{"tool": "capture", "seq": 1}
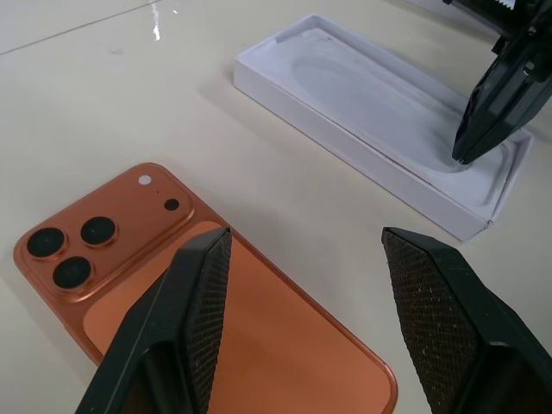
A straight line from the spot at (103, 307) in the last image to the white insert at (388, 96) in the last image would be 21.8 centimeters long.
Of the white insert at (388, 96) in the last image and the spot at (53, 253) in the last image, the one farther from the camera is the white insert at (388, 96) in the last image.
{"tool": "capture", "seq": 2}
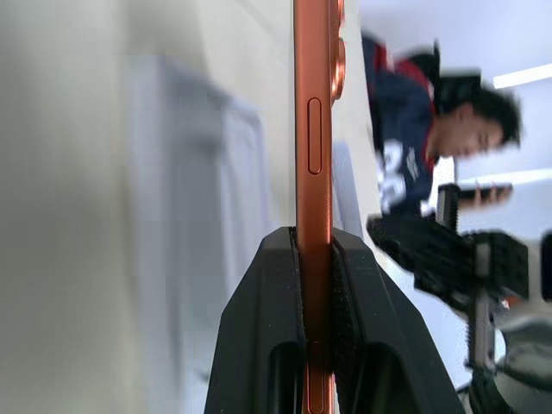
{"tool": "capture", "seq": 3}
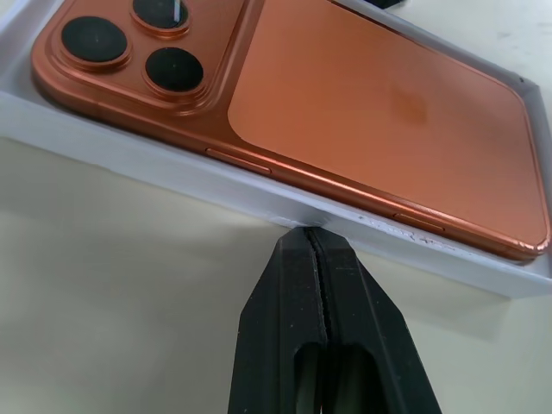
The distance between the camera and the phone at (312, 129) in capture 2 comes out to 8.0 centimeters.
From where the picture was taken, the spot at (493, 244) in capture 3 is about 9.8 centimeters away.
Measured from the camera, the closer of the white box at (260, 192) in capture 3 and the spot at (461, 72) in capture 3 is the white box at (260, 192) in capture 3.
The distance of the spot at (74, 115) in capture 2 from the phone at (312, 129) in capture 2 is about 10.2 centimeters.
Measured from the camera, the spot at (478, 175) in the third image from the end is 19.7 centimeters away.
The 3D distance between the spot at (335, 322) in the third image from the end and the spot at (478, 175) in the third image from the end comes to 12.6 centimeters.
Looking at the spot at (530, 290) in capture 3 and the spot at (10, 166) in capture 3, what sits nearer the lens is the spot at (10, 166) in capture 3.
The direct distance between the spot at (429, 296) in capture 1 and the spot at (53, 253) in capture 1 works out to 14.5 centimeters.
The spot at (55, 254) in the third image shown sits 8.4 centimeters from the camera.
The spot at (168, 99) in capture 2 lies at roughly 17.7 centimeters from the camera.
